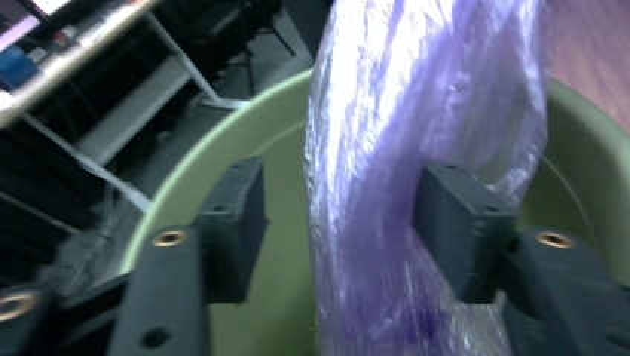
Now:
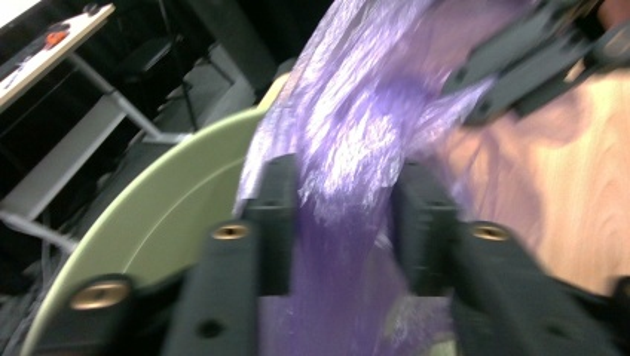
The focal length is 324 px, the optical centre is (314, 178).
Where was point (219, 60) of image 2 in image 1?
[282, 29]
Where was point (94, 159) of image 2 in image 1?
[157, 115]
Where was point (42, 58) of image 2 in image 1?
[123, 14]
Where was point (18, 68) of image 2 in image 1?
[101, 21]
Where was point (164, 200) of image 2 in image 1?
[251, 142]
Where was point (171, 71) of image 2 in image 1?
[236, 37]
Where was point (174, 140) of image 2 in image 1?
[231, 106]
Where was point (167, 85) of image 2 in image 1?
[229, 50]
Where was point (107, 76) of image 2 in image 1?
[177, 37]
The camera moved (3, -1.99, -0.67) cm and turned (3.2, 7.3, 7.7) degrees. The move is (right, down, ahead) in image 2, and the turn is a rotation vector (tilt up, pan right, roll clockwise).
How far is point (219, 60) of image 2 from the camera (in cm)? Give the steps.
Match in image 1: (282, 29)
Lens distortion: small
With the camera's turn undone = (282, 29) rotated by (-3.2, -7.3, -7.7) degrees = (222, 55)
Parallax in y = 55 − 60 = -5 px, too small to triangulate
Depth by eye ≈ 219.8 cm
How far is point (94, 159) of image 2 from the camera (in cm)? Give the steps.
Match in image 1: (157, 115)
Lens distortion: small
With the camera's turn undone = (157, 115) rotated by (-3.2, -7.3, -7.7) degrees = (97, 155)
Parallax in y = 155 − 159 = -4 px, too small to triangulate
Depth by eye ≈ 187.3 cm
